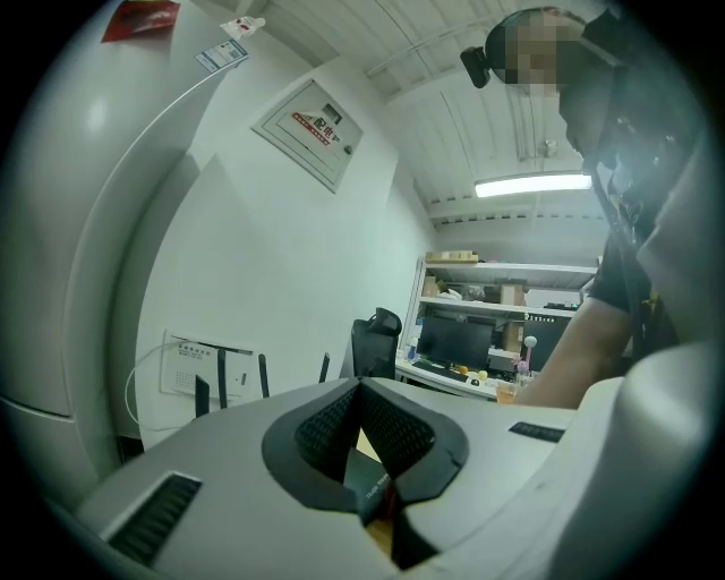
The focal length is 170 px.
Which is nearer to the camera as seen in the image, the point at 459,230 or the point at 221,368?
the point at 221,368

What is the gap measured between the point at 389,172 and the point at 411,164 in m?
0.956

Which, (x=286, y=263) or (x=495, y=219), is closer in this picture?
(x=286, y=263)

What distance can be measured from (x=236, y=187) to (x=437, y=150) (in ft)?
6.372

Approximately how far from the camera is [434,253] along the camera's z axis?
1.870m

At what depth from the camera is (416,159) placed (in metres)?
1.618

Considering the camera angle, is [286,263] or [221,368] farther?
[286,263]

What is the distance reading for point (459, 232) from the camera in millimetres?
2383

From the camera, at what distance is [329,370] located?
839 mm

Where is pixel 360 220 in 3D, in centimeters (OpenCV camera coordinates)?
(0.4, -39.3, 92.4)

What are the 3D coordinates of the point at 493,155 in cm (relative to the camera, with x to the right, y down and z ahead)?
(137.1, -138.4, 121.6)

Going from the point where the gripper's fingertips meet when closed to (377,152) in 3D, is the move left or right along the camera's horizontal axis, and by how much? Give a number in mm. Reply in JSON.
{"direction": "right", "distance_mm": 113}

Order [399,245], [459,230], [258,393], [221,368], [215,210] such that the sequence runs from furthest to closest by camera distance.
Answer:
[459,230] > [399,245] > [258,393] > [215,210] > [221,368]

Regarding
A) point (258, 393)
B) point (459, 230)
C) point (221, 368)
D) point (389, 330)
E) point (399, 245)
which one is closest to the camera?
point (221, 368)

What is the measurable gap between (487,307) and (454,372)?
72.8cm

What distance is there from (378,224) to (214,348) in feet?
3.427

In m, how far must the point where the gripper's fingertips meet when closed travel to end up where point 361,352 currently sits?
0.902

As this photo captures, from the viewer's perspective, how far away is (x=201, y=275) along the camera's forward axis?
1.383ft

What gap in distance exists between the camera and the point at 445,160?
150.7 centimetres

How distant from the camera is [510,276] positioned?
1.534 m

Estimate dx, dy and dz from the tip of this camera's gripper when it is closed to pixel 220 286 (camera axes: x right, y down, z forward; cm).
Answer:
(-46.6, -6.6, 35.9)

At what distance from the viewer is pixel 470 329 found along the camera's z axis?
1.265 m

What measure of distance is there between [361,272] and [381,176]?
2.264 ft

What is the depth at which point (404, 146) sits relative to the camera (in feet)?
4.900

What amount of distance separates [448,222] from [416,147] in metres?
1.400

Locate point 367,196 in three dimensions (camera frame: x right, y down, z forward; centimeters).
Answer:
(4.5, -56.2, 95.2)

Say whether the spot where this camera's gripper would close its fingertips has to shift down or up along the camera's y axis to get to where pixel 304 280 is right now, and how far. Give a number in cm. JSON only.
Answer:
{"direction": "up", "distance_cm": 9.3}
